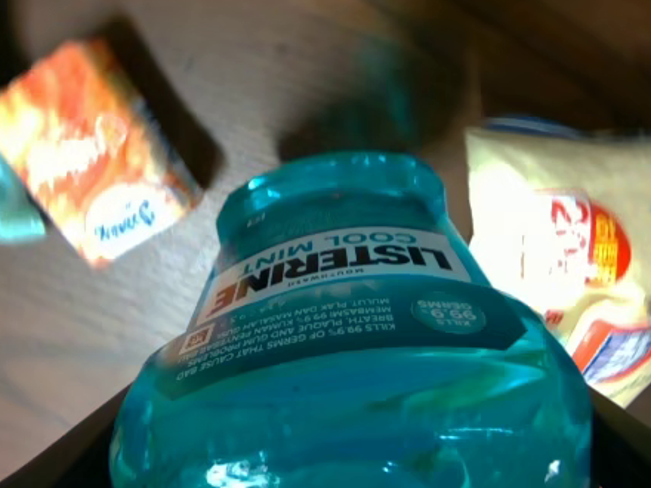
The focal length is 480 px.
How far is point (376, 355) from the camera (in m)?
0.07
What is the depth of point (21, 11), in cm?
18.7
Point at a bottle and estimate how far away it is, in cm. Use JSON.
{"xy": [360, 382], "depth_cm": 6.6}
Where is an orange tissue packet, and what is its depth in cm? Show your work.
Position in the image: (104, 173)
Opposite edges: (31, 68), (147, 236)
Span in pixels = √((147 - 31)² + (236 - 68)²) = 204 px
Physical span ≈ 7.1 cm
Distance = focal length · physical span / span in pixels = 480 · 7.1 / 204 = 16.7 cm
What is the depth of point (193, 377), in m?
0.07
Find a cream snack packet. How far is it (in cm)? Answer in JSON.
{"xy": [616, 216], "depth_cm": 15.8}
